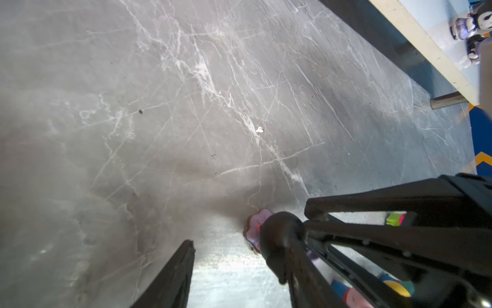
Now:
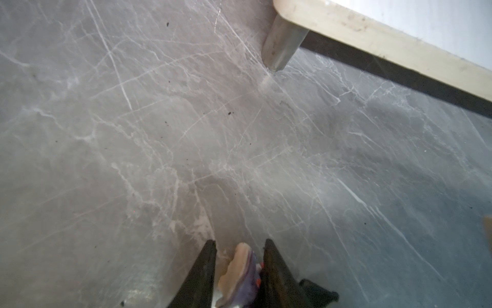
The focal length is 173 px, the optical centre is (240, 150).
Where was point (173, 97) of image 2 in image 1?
out of view
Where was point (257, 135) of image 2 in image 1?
[241, 15]
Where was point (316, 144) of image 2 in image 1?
[281, 36]
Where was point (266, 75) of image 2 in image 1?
out of view
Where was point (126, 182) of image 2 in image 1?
[134, 18]
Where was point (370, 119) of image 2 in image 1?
[316, 30]
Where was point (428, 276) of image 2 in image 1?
[345, 136]
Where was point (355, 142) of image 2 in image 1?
[307, 43]
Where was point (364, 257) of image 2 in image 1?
[311, 117]
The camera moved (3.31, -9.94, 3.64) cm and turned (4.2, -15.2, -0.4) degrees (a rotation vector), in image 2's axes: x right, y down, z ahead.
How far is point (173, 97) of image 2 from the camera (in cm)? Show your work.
In image 1: out of view, so can't triangulate
Depth by eye ≈ 12.6 cm
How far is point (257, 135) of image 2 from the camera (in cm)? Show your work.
In image 1: (241, 15)
Lens distortion: small, but non-square pixels can throw off triangulation
Depth by eye ≈ 13.4 cm
